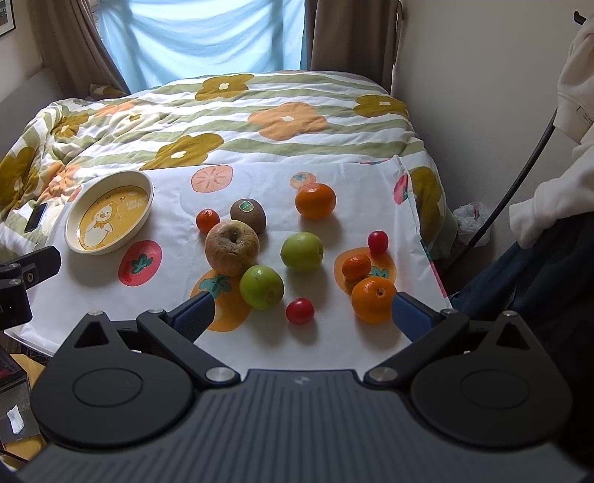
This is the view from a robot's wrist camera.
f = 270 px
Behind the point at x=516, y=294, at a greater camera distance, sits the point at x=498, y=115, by 35.9 centimeters.
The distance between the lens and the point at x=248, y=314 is 33.4 centimeters.
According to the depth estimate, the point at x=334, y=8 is 109.6 centimeters from the camera.
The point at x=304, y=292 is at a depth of 35.6 centimeters.
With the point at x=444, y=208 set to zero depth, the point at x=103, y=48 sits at 37.3 centimeters.
